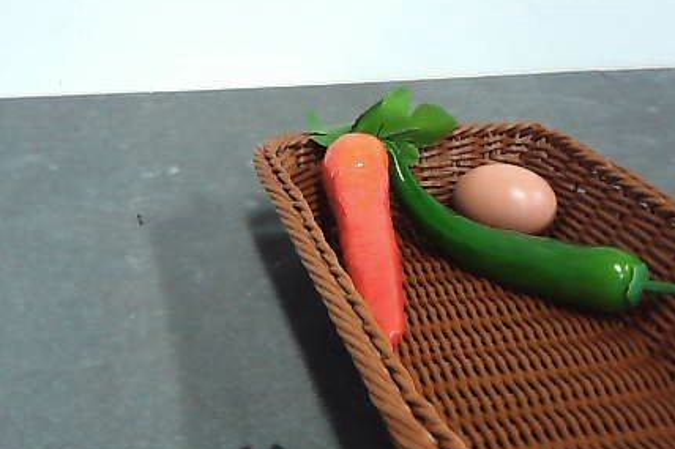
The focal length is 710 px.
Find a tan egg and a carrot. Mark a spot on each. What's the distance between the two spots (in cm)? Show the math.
Tan egg: at (500, 194), depth: about 41.3 cm
Carrot: at (357, 181), depth: about 38.5 cm
Difference in the image plane: about 8.6 cm
Depth difference = 41.3 - 38.5 = 2.8 cm
Distance = sqrt(difference in the image plane^2 + depth difference^2) = sqrt(8.6^2 + 2.8^2) = 9.0 cm
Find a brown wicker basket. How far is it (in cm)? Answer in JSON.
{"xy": [557, 430], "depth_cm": 29.5}
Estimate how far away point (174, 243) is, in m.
0.449
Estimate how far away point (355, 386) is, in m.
0.333
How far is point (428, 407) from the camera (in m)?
0.223
